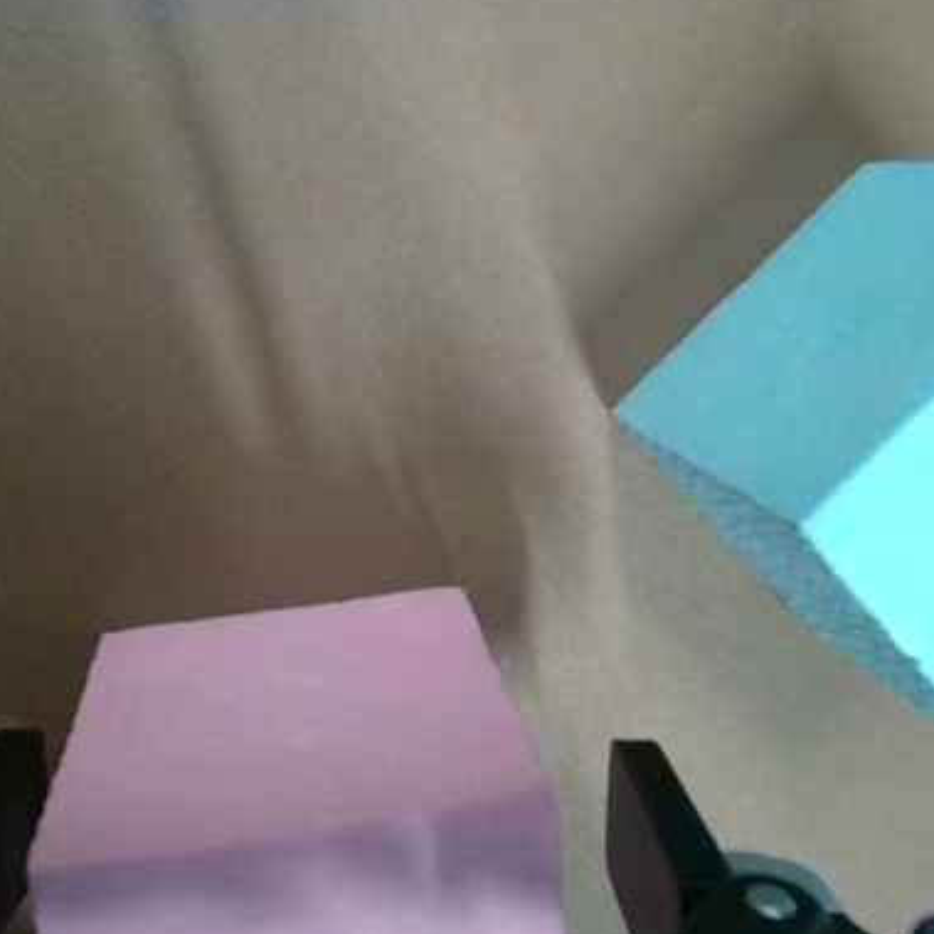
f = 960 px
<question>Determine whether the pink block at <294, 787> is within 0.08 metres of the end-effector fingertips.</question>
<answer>Yes</answer>
